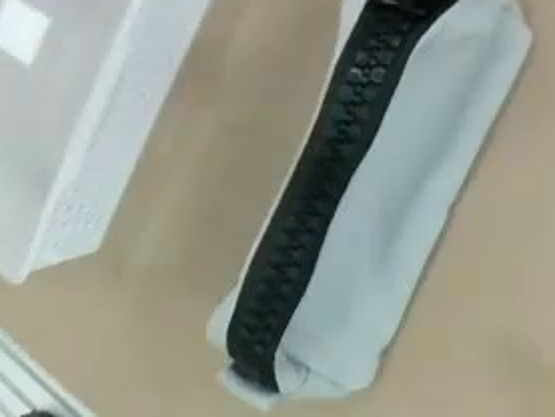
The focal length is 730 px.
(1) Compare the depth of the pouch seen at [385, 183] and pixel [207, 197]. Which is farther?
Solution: Pixel [207, 197]
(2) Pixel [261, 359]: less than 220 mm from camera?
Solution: No
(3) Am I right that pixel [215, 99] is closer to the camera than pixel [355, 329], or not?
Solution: No
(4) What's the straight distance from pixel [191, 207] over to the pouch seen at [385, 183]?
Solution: Approx. 123 mm
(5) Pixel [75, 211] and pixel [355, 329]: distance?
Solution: Approx. 170 mm
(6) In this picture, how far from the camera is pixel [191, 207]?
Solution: Approx. 422 mm
